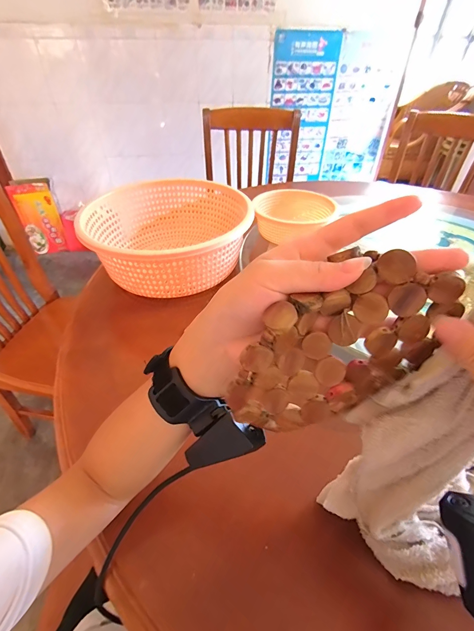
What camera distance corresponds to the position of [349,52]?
179.6 centimetres

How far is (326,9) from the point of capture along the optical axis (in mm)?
1675

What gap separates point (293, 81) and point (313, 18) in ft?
0.93

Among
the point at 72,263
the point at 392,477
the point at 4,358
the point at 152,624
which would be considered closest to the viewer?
the point at 392,477

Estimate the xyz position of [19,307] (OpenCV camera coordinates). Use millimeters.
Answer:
(-750, -28, 1087)

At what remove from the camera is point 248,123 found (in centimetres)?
131.5

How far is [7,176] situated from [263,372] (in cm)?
244.9

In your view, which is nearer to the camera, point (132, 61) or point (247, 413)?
point (247, 413)

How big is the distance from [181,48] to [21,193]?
1292 millimetres

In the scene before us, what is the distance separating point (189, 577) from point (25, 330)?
1009 mm

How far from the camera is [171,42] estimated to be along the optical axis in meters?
1.70

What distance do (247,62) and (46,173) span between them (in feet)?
4.58

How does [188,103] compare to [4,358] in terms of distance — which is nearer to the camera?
[4,358]

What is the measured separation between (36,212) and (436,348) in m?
2.49

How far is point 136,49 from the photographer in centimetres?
171.1

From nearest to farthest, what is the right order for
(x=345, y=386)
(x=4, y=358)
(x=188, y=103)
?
(x=345, y=386), (x=4, y=358), (x=188, y=103)

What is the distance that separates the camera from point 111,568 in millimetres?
294

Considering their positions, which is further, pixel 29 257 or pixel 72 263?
pixel 72 263

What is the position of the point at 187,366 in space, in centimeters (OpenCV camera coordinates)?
(-3.6, 3.7, 23.2)

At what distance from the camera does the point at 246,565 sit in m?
0.29

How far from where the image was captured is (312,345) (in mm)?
188

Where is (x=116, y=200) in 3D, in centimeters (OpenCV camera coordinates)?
(-24.9, -23.8, 65.0)

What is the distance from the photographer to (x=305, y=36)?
67.73 inches
